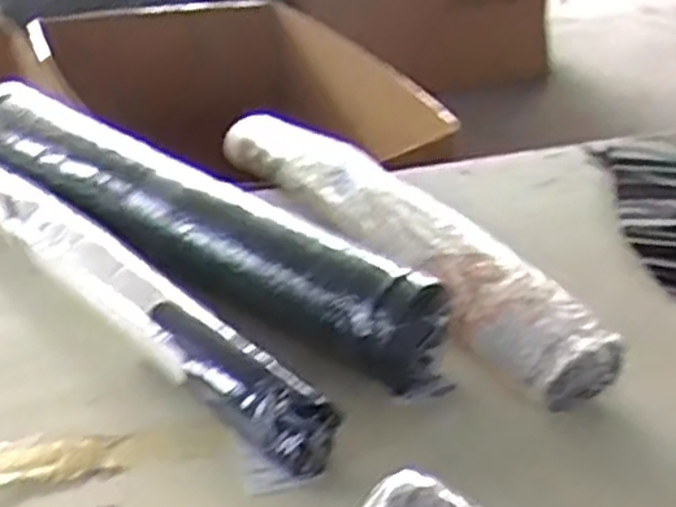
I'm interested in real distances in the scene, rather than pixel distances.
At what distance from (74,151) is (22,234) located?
13.2 centimetres

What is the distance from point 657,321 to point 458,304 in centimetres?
50.9

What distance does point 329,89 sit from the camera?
2229 millimetres

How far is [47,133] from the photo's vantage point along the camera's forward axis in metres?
1.158

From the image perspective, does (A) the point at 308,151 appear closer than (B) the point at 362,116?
Yes

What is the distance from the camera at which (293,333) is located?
0.983 metres

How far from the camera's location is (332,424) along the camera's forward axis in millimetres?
814

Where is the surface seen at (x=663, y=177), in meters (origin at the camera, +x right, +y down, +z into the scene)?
(0.726, -0.170, 1.963)

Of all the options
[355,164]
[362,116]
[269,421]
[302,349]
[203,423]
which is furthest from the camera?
[362,116]

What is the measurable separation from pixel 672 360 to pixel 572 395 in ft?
1.644

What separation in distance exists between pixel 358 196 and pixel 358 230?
3.16 inches

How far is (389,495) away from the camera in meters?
0.722

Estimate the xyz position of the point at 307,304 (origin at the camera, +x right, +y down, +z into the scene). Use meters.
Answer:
(-0.033, 0.056, 0.954)

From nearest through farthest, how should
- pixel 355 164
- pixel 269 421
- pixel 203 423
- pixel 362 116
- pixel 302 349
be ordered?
pixel 269 421
pixel 203 423
pixel 302 349
pixel 355 164
pixel 362 116

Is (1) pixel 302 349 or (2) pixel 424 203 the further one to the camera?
(2) pixel 424 203

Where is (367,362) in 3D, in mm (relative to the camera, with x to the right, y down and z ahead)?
(32, 118, 952)

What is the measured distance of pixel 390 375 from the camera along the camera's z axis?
94.8cm

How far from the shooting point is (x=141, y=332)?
915 mm

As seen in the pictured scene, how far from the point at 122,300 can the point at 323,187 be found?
15.83 inches

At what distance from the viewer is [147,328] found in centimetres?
91.0

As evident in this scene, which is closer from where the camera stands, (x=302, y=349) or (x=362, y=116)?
(x=302, y=349)

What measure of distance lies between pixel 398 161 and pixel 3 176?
42.16 inches

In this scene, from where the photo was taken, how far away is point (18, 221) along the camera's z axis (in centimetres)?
108.6
